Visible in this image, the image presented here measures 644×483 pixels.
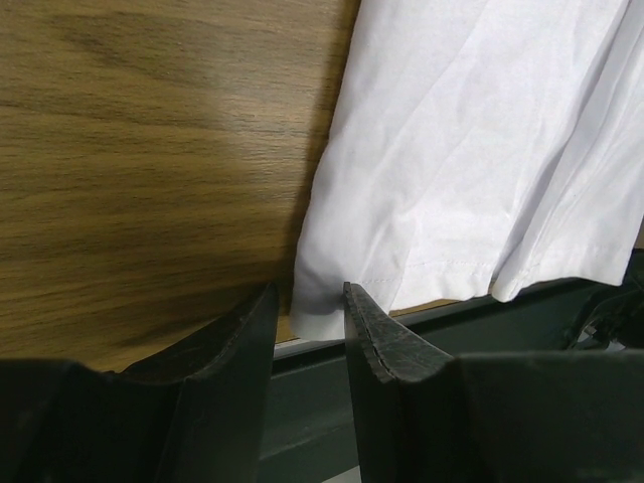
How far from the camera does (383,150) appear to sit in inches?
5.22

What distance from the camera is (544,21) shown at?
14.1 centimetres

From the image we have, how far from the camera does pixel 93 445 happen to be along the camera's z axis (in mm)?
42

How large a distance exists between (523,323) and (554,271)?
6.8 cm

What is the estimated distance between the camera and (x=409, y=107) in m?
0.129

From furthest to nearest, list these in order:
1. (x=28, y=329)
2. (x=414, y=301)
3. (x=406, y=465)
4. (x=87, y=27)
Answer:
(x=414, y=301) > (x=28, y=329) > (x=87, y=27) > (x=406, y=465)

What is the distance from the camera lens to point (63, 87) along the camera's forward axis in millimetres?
87

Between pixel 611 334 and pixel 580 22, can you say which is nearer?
pixel 580 22

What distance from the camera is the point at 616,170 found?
219 millimetres

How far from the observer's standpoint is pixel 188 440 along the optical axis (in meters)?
0.062

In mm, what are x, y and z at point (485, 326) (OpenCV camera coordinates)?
(109, 54, 265)

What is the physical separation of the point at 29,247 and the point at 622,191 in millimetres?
293

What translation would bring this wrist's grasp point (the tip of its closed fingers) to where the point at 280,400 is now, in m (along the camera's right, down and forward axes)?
(-0.016, 0.060, 0.045)

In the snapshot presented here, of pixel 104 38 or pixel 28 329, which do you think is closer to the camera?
pixel 104 38

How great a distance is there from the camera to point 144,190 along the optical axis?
108 millimetres

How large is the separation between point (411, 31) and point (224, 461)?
12.2 centimetres

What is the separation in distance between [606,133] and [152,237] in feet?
0.670

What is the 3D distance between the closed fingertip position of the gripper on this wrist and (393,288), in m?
0.040

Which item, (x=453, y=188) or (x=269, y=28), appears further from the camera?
(x=453, y=188)

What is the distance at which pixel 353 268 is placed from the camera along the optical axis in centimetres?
15.2

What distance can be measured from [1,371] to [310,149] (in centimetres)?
10.4

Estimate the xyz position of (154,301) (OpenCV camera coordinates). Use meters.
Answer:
(-0.056, 0.018, 0.129)

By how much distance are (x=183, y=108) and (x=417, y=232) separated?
0.333ft

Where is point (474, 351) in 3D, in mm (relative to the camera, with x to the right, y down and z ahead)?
(107, 75, 280)

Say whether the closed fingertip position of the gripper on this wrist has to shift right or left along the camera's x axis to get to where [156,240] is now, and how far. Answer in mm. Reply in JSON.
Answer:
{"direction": "left", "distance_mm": 45}

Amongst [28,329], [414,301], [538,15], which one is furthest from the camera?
[414,301]

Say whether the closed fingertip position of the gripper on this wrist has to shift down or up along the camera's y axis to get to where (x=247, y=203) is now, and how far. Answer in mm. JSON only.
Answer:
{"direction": "up", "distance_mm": 30}
